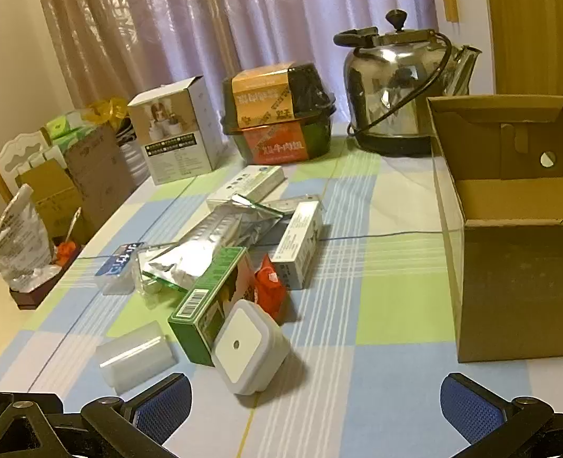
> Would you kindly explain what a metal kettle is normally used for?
It is normally used for boiling water.
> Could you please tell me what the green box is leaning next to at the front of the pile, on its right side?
A white rounded-square object
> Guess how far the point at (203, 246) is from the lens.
42.4 cm
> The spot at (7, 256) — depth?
108.3 cm
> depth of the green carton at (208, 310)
33.5 cm
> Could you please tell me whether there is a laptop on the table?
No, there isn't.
